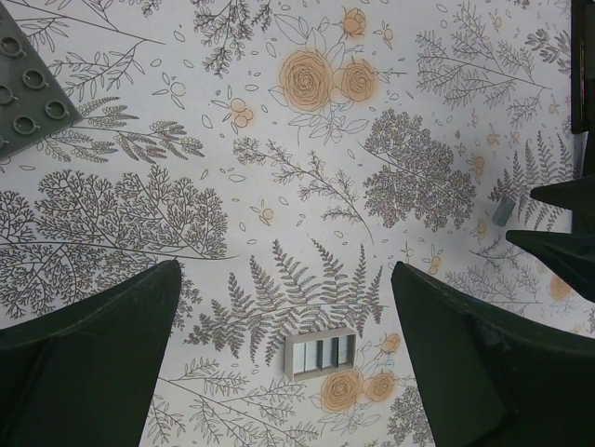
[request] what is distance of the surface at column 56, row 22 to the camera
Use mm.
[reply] 184 millimetres
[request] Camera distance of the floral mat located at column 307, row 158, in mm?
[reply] 253 millimetres
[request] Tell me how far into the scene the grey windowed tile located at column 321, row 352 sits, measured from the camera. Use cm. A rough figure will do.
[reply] 27 centimetres
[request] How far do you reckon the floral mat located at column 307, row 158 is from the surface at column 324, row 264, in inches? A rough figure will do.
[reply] 3 inches
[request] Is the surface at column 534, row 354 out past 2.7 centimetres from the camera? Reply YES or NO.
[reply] YES
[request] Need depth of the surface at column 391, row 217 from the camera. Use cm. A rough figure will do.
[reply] 29 centimetres
